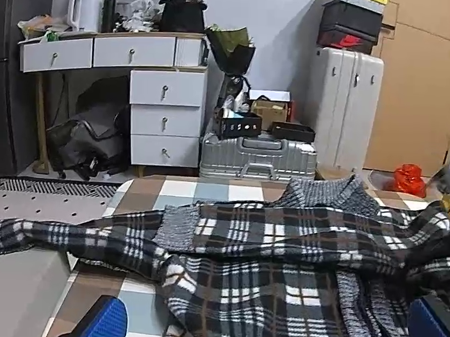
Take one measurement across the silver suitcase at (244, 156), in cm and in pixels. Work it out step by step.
True span: about 46.4 cm
Edge pixels: (201, 154), (316, 161)
Span in the image = sqrt((316 - 201)^2 + (161 - 154)^2) = 115 px
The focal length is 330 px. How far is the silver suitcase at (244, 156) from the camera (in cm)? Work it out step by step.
Distance = focal length * true span / span in the image = 330 * 46.4 / 115 = 133.1 cm
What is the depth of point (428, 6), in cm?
164.5
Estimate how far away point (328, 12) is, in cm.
150.3
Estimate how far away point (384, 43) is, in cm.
176.3
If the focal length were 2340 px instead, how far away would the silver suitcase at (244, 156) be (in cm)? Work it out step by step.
Distance = focal length * true span / span in the image = 2340 * 46.4 / 115 = 944.1 cm
